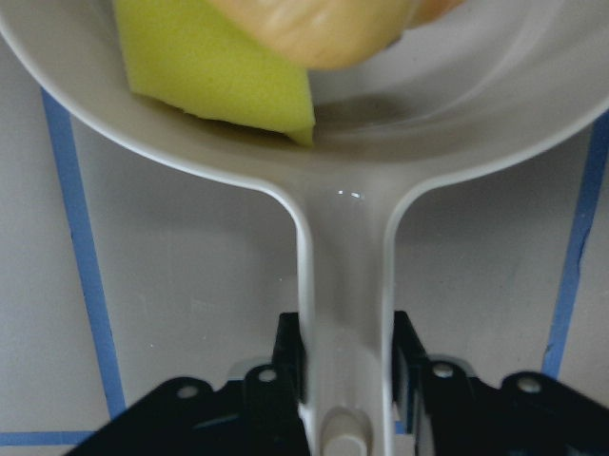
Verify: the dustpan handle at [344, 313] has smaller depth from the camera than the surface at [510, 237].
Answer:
Yes.
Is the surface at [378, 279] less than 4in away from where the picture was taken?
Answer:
No.
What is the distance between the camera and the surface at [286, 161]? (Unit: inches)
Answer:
6.1in.
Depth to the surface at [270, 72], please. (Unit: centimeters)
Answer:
15.8cm.
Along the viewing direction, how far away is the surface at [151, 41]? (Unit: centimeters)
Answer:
15.4cm.
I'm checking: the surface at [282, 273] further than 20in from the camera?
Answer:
No.
